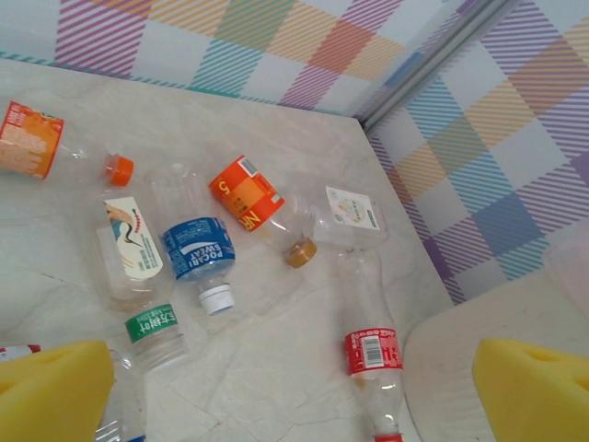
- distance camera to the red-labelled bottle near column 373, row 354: 0.40 meters
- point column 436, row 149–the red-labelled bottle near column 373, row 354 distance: 0.48 meters
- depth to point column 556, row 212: 0.58 meters
